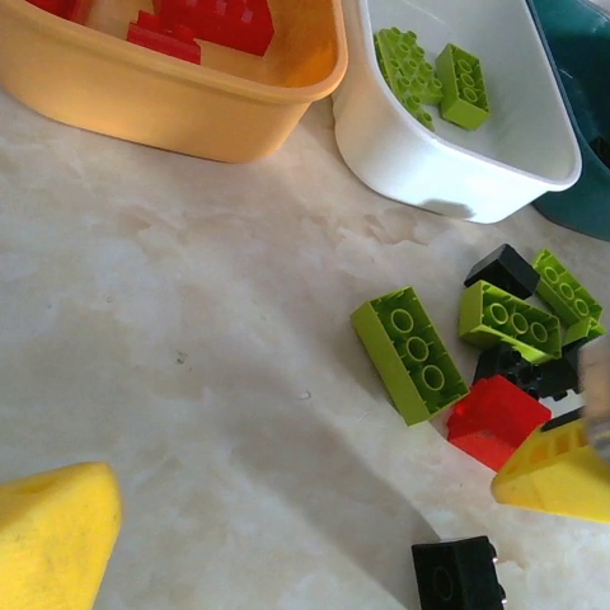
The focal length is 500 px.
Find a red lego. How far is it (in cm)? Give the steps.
Position in the image: (496, 416)
Edge pixels: (465, 452), (521, 391)
Size in pixels = √((521 - 465)² + (452 - 391)²) = 83 px
Actual size ≈ 4.2 cm
Depth = focal length · actual size / size in pixels = 500 · 4.2 / 83 = 25.3 cm
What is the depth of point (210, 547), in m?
0.186
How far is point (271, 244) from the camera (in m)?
0.257
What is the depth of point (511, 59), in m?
0.390
